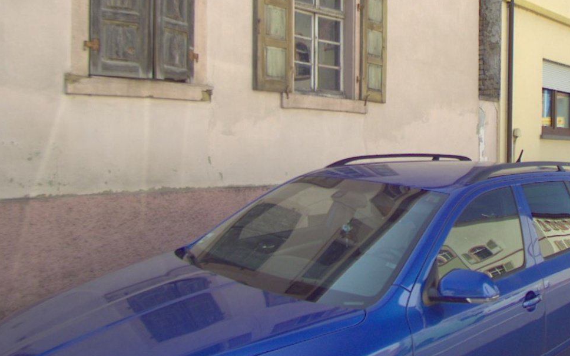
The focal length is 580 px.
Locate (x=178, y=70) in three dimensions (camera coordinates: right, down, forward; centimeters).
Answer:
(-95, -94, 546)

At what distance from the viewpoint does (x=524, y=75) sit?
9551 mm

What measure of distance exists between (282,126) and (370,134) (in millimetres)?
1409

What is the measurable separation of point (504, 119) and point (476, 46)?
1329mm

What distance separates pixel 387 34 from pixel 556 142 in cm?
500

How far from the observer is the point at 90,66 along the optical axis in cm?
505

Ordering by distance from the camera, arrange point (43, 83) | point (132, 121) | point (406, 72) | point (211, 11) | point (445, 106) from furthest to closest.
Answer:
point (445, 106) → point (406, 72) → point (211, 11) → point (132, 121) → point (43, 83)

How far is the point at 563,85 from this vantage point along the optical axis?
10.7m

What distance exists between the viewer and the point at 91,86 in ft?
16.6

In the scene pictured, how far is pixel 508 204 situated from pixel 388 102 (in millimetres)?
4589

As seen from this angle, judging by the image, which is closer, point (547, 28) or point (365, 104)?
point (365, 104)

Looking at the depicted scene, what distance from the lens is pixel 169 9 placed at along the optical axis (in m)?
5.34

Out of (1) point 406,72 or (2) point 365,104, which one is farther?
(1) point 406,72

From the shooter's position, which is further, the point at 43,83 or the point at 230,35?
the point at 230,35

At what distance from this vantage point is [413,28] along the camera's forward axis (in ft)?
25.5

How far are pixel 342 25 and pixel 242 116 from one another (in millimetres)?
1989

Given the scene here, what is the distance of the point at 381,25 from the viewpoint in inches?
285

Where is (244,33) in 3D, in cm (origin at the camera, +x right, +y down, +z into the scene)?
(-40, -142, 601)

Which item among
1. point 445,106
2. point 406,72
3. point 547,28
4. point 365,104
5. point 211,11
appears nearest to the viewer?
point 211,11

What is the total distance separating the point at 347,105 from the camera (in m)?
6.93

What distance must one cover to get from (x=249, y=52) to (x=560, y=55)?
712cm

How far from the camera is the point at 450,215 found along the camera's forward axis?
4431mm

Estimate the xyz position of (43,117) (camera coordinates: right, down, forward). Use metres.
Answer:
(-1.88, -0.47, 4.89)
